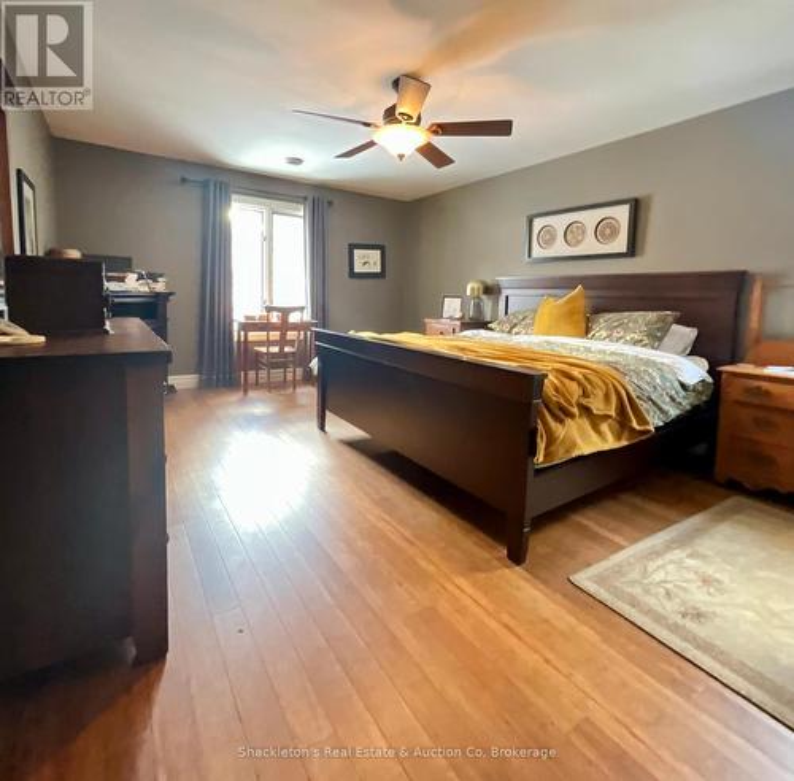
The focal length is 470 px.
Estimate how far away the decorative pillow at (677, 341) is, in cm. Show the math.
Opposite edges: (664, 336), (693, 345)
True span ≈ 21.3 cm
Apparent span = √((693 − 664)² + (345 − 336)²) = 30 px
Depth = focal length × true span / apparent span = 470 × 21.3 / 30 = 333.7 cm
